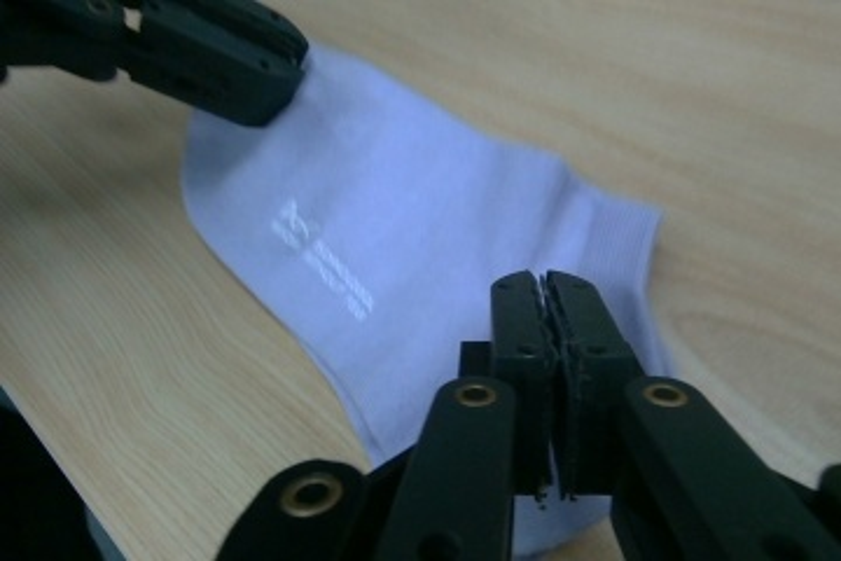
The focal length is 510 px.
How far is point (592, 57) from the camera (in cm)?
17.8
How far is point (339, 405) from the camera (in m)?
0.135
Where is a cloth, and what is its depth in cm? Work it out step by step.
Position in the image: (370, 209)
Edge pixels: (302, 341), (547, 155)
Size in the image = √((547 − 302)² + (341 − 155)²) = 308 px
Physical size ≈ 9.0 cm
Distance = focal length × physical size ÷ size in the image = 510 × 9.0 ÷ 308 = 14.9 cm
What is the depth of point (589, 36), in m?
0.183
